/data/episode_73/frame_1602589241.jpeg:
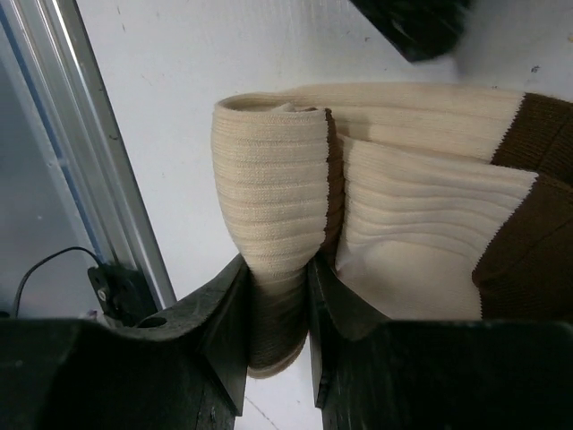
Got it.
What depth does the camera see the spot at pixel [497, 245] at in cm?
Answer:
10.2
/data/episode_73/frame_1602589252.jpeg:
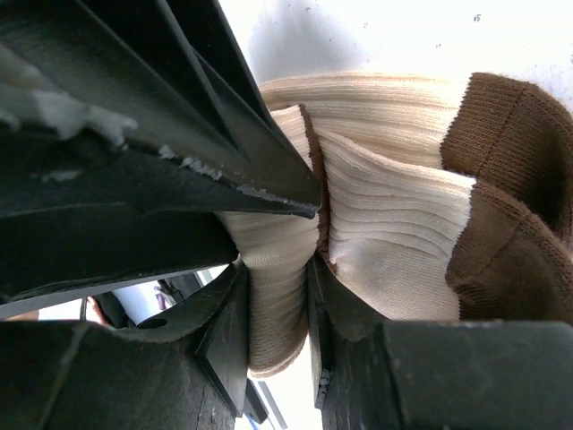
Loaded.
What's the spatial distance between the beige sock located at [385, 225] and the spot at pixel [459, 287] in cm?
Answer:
3.0
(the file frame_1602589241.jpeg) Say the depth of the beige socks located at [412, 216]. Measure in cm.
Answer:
11.1
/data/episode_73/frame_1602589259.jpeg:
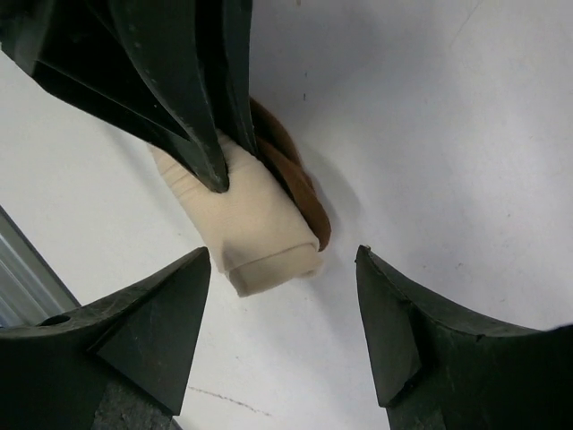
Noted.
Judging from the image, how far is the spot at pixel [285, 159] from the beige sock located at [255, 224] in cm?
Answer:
3.5
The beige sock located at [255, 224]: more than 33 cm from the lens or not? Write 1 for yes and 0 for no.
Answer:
0
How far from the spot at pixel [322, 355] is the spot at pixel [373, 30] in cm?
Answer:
18.4
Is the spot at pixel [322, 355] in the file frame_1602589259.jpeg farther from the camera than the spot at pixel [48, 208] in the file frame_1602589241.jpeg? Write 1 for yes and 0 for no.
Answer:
0
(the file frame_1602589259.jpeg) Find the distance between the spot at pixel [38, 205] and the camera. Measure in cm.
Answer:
22.8
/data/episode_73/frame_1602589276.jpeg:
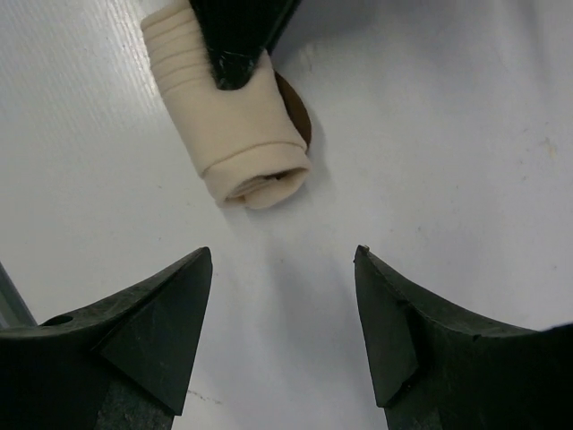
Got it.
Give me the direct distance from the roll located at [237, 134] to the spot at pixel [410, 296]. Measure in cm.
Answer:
10.8
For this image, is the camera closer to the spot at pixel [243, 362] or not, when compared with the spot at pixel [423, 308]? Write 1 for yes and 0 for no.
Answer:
0
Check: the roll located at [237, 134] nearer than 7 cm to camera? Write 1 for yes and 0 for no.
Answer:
0
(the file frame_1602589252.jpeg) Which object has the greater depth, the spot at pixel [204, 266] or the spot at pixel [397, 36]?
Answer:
spot at pixel [204, 266]
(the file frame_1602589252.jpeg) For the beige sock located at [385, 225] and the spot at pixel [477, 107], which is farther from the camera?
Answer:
beige sock located at [385, 225]
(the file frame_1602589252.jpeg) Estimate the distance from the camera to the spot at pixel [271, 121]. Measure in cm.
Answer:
9.7
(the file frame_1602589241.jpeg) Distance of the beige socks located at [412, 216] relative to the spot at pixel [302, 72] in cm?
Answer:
6.7
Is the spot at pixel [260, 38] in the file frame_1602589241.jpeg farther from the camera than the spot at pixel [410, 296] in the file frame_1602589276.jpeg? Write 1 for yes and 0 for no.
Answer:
1
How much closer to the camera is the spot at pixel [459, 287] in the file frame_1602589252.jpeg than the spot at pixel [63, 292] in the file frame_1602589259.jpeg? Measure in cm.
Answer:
14.4
